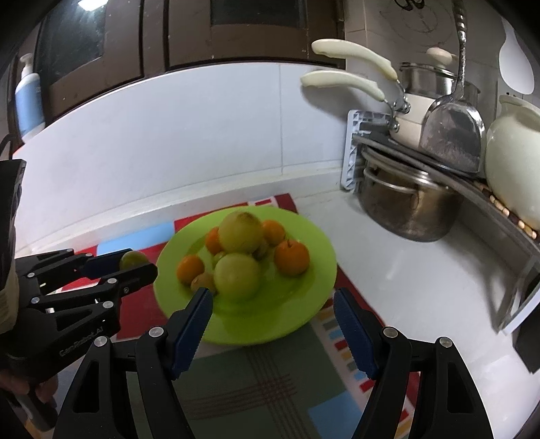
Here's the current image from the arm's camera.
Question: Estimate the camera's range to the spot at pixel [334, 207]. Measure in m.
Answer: 0.364 m

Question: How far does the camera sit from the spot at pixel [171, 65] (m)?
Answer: 0.255 m

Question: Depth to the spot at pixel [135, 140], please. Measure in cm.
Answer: 25.1 cm

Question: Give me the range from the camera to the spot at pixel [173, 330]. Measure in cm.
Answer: 7.3 cm

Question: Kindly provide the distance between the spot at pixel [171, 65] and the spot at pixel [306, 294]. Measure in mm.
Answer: 399 mm

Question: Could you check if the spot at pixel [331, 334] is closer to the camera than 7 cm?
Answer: no

